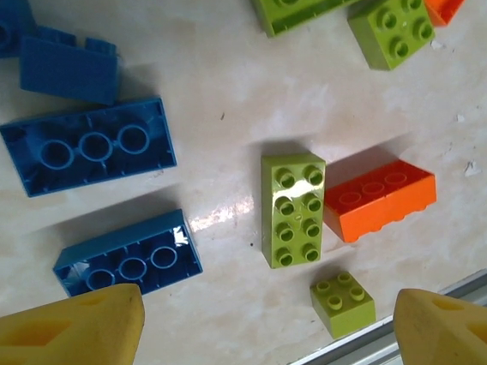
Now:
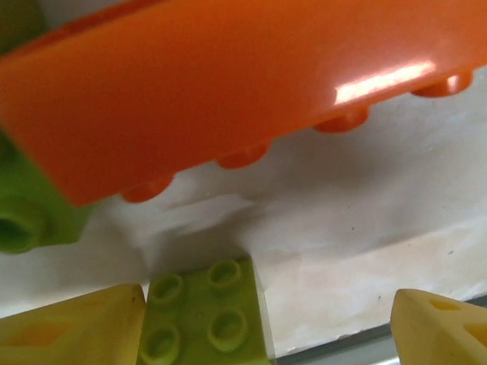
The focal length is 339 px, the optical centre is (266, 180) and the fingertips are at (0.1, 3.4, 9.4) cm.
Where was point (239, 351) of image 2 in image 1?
[363, 299]
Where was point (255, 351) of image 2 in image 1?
[369, 298]
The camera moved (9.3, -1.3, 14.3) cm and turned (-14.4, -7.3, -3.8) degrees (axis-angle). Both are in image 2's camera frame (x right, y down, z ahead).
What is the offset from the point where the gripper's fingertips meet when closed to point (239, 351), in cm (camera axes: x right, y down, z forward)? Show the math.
Same point in image 1: (363, 299)
Lens distortion: small
Without the rotation = (363, 299) rotated by (14.4, 7.3, 3.8) degrees = (399, 220)
Shift in x = 399 - 239 = 160 px
Pixels from centre = 399 - 266 = 133 px
Depth = (focal length * move right - pixels from centre * move ahead) / shift = (339 * 9.3 - 133 * 14.3) / 160 = (3152.7 - 1901.9) / 160 = 1250.8 / 160 = 7.8 cm
Right of the camera = (x - centre x) * depth / focal length = (239 - 266) * 7.8 / 339 = -0.6 cm
Down from the camera = (y - centre y) * depth / focal length = (351 - 180) * 7.8 / 339 = 3.9 cm
Offset = (right, down, depth) - fingertips = (-0.6, 3.9, 7.8) - (0.1, 3.4, 9.4) = (-0.7, 0.5, -1.6) cm
If I closed now, would that point be between the fingertips? yes
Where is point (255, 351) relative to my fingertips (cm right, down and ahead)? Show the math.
Same point in image 1: (369, 298)
Lens distortion: small
Without the rotation = (369, 298) rotated by (14.4, 7.3, 3.8) degrees = (406, 219)
Shift in x = 406 - 255 = 151 px
Pixels from centre = 406 - 266 = 140 px
Depth = (focal length * move right - pixels from centre * move ahead) / shift = (339 * 9.3 - 140 * 14.3) / 151 = (3152.7 - 2002) / 151 = 1150.7 / 151 = 7.6 cm
Right of the camera = (x - centre x) * depth / focal length = (255 - 266) * 7.6 / 339 = -0.2 cm
Down from the camera = (y - centre y) * depth / focal length = (351 - 180) * 7.6 / 339 = 3.8 cm
Offset = (right, down, depth) - fingertips = (-0.2, 3.8, 7.6) - (0.1, 3.4, 9.4) = (-0.3, 0.4, -1.8) cm
If I closed now, would that point be between the fingertips? yes
